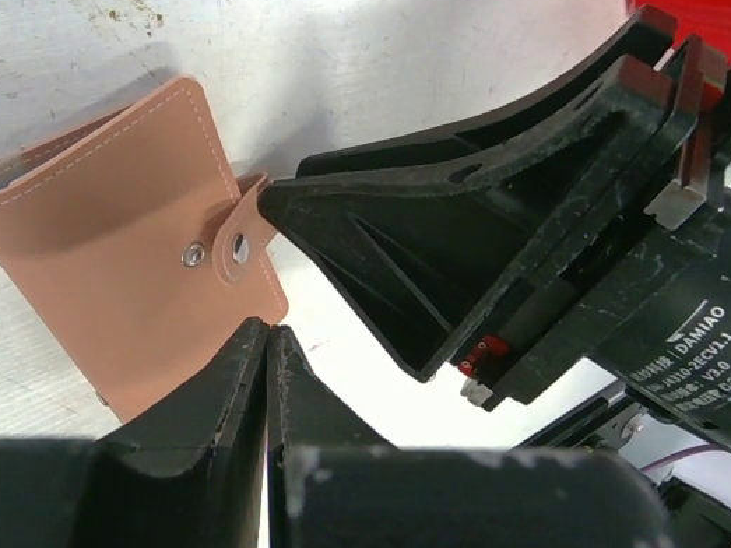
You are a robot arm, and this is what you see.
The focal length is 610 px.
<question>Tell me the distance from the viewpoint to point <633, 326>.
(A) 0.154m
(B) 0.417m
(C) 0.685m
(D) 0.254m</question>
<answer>(A)</answer>
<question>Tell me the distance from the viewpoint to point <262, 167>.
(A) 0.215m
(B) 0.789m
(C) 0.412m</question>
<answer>(A)</answer>
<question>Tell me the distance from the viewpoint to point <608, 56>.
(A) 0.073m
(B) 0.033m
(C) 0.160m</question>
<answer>(C)</answer>
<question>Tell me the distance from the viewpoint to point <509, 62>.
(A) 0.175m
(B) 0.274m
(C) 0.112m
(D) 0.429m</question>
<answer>(B)</answer>
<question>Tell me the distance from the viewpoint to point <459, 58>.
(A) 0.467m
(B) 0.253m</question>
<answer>(B)</answer>
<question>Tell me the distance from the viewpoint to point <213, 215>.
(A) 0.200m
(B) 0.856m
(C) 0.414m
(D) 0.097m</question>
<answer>(A)</answer>
